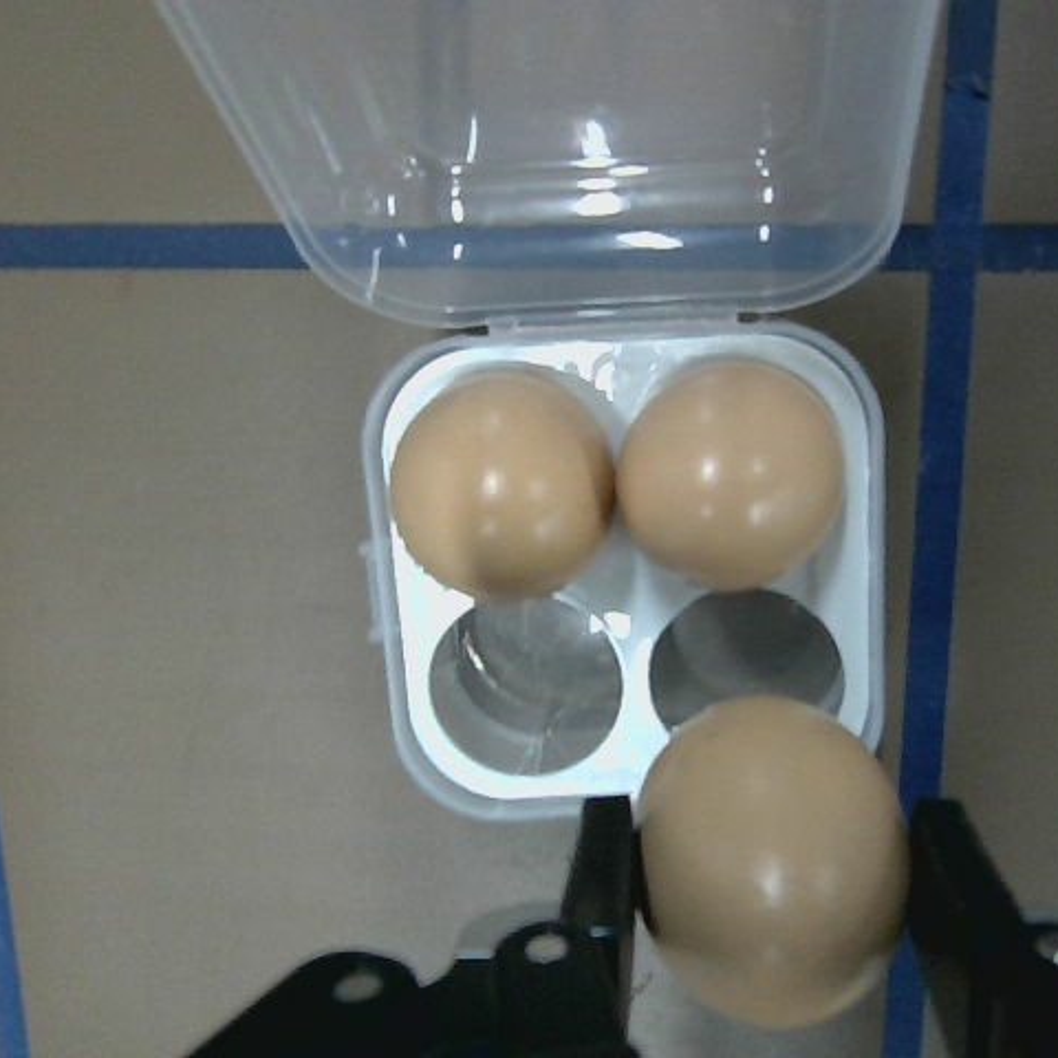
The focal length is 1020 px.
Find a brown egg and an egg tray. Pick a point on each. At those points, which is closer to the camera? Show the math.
Brown egg: at (501, 472), depth ≈ 17.7 cm
Egg tray: at (536, 706), depth ≈ 22.9 cm
Compare the depths: 17.7 < 22.9
Closer: brown egg
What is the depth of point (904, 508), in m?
0.232
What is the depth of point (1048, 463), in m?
0.229
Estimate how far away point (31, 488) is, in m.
0.242
